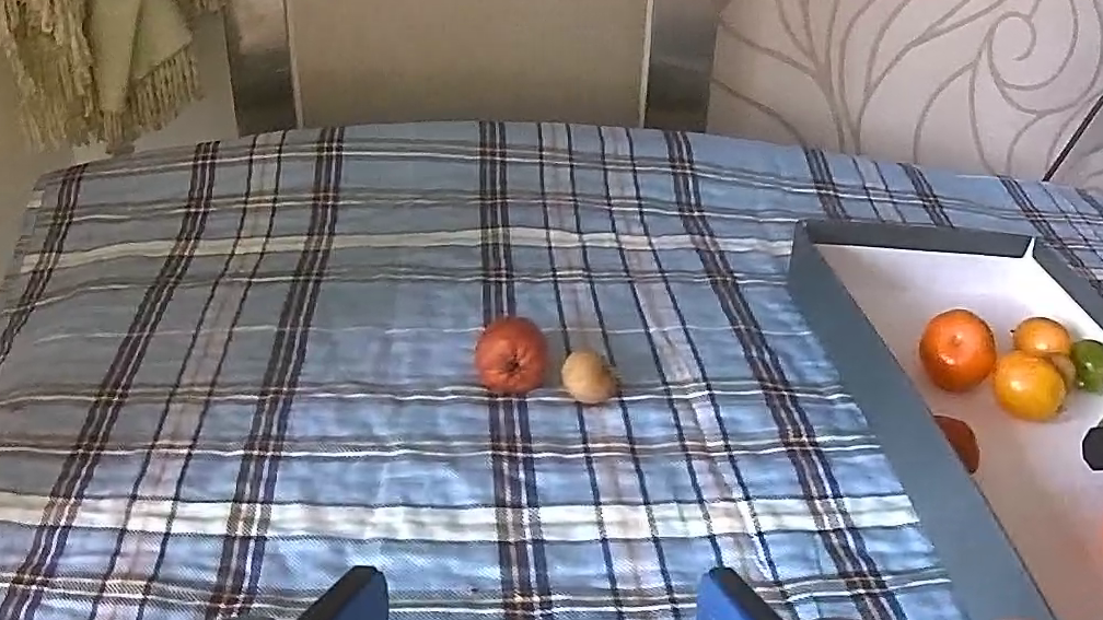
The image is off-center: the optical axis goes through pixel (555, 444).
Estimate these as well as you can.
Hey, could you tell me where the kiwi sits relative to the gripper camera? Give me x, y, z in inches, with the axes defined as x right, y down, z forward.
(0.7, -0.4, 14.0)
